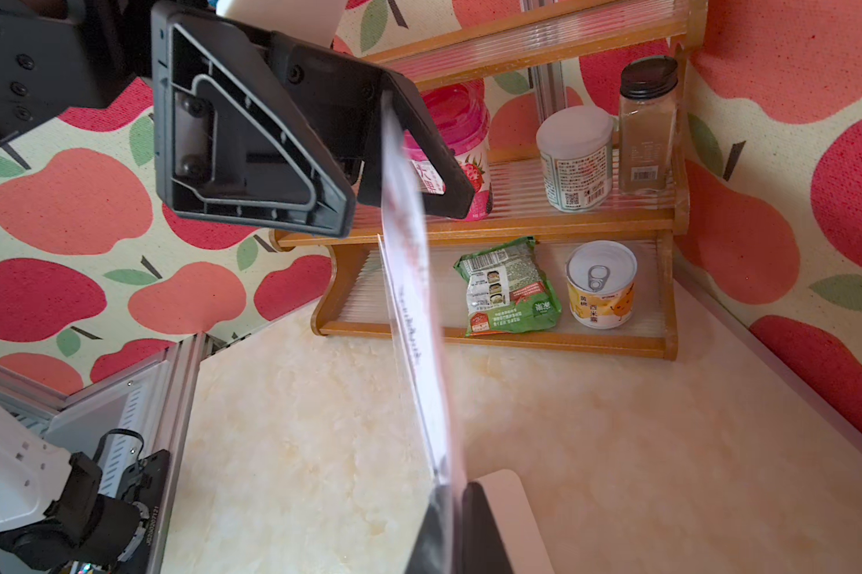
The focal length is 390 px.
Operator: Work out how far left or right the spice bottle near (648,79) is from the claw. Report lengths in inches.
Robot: right by 6
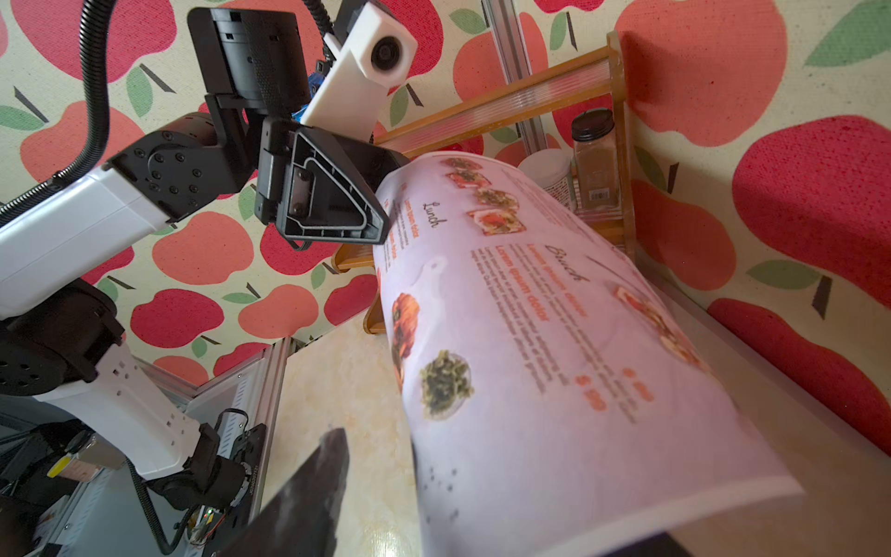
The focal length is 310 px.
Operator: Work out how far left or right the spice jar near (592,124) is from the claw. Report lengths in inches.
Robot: right by 6
